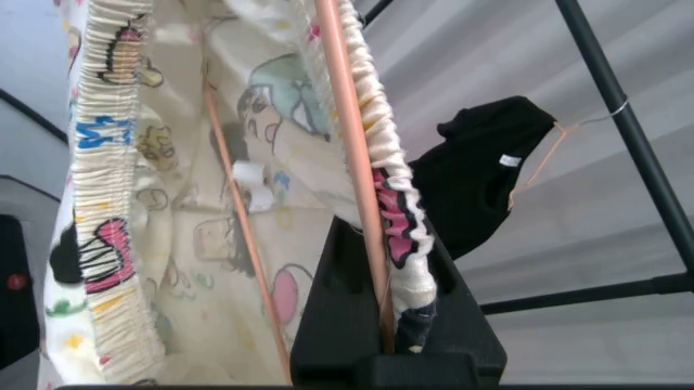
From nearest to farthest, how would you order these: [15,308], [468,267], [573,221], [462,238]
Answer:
[462,238]
[15,308]
[573,221]
[468,267]

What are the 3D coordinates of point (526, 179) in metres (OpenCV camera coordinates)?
(0.547, -0.051, 1.052)

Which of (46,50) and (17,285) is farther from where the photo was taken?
(46,50)

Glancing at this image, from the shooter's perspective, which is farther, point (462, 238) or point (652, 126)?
point (652, 126)

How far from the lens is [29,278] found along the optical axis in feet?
2.159

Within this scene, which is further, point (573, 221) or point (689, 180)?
point (573, 221)

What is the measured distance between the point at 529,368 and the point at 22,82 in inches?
68.93

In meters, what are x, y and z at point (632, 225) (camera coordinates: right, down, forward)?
(0.727, 0.075, 0.874)

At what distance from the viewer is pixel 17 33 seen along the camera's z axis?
1.011m

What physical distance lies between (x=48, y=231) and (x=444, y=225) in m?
0.785

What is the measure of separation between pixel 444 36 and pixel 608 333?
1079 mm

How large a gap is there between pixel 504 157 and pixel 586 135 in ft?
1.722

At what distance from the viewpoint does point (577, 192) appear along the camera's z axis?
961 mm

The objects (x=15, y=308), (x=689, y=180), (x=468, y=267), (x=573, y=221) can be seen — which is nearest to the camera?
(x=15, y=308)

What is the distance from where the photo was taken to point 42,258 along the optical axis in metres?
0.688

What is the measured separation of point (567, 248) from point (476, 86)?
0.601 meters

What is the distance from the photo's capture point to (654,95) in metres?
0.840

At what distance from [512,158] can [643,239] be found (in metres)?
0.567

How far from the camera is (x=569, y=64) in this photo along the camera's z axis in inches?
38.30

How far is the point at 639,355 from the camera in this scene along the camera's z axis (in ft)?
2.941

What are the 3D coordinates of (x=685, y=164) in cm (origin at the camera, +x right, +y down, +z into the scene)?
(79.4, -7.5, 80.5)

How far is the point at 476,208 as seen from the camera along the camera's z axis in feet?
1.791

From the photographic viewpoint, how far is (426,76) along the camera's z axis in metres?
1.362
